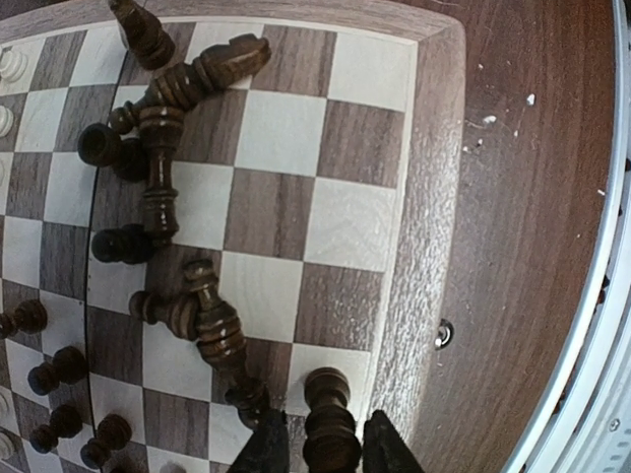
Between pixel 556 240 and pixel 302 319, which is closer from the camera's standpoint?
pixel 302 319

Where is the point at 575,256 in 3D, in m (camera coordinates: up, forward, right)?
(-0.010, 0.149, 0.141)

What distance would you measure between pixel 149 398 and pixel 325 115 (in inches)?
5.23

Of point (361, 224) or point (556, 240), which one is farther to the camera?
point (556, 240)

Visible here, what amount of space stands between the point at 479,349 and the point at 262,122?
0.14 m

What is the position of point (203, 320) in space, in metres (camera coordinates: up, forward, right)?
(-0.027, 0.106, -0.037)

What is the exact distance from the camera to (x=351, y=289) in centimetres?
12.2

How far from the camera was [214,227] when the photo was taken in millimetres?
120

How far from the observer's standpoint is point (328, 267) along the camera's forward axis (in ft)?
0.40

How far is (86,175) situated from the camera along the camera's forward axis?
11.9 centimetres

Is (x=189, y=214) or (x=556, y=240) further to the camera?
(x=556, y=240)

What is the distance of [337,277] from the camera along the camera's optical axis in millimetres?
122

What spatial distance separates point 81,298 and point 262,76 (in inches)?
4.56

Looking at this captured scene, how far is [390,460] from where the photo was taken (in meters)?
0.06

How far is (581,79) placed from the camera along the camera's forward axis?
0.15 metres

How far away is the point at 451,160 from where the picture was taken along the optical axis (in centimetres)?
12.2

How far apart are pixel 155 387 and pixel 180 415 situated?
0.61 inches

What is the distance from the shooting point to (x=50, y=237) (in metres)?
0.12

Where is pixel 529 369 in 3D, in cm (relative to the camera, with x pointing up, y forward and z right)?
(-7.1, 14.9, 11.5)

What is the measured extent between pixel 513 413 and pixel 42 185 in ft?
0.86

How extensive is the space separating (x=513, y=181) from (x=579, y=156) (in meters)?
0.05
